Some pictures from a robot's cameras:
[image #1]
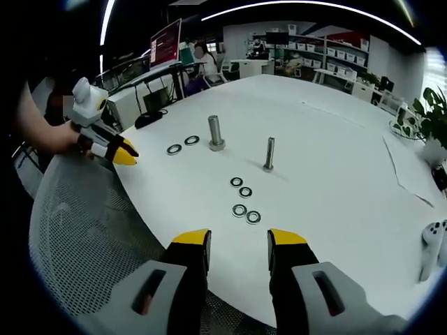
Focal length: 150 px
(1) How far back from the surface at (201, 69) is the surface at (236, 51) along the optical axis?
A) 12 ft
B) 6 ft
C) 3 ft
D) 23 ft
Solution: B) 6 ft
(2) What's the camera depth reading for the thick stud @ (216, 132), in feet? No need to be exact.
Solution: 1 ft
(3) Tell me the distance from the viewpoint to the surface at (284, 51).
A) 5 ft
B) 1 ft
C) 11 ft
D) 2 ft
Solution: C) 11 ft
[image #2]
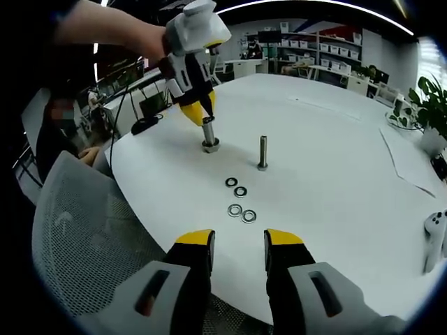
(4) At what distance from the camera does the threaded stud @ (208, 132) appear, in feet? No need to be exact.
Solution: 1 ft
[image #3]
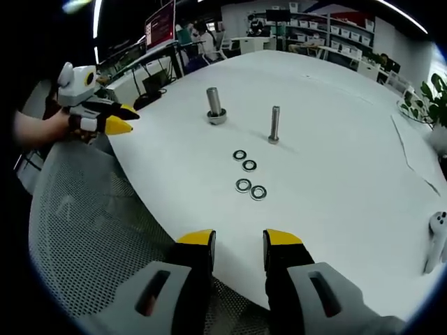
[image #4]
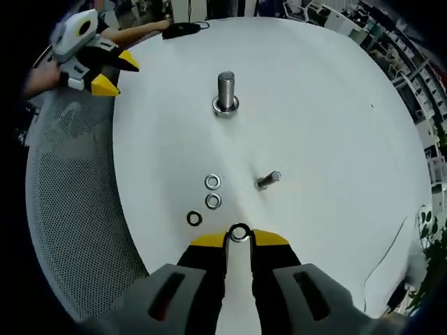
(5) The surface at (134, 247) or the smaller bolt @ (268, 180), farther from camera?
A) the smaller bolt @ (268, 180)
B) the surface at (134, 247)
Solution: B) the surface at (134, 247)
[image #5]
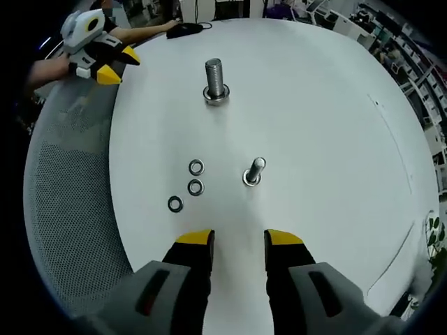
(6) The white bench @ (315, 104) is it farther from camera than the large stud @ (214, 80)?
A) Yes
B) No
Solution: A) Yes
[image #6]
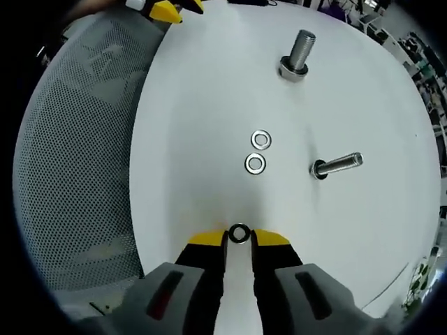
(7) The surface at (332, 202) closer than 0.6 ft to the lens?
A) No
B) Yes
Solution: B) Yes
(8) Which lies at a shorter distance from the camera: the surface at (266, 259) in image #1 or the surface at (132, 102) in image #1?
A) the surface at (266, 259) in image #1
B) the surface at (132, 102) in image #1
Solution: A) the surface at (266, 259) in image #1
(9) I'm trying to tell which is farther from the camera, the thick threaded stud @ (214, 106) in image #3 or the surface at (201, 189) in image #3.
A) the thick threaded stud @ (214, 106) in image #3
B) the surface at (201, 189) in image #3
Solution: A) the thick threaded stud @ (214, 106) in image #3
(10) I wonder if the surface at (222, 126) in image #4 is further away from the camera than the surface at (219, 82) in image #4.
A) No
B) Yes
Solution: B) Yes
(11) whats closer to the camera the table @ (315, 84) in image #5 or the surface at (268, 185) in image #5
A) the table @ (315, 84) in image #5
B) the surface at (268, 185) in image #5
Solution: B) the surface at (268, 185) in image #5
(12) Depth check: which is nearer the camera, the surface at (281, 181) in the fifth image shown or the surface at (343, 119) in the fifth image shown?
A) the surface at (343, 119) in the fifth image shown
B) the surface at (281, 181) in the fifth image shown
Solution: B) the surface at (281, 181) in the fifth image shown
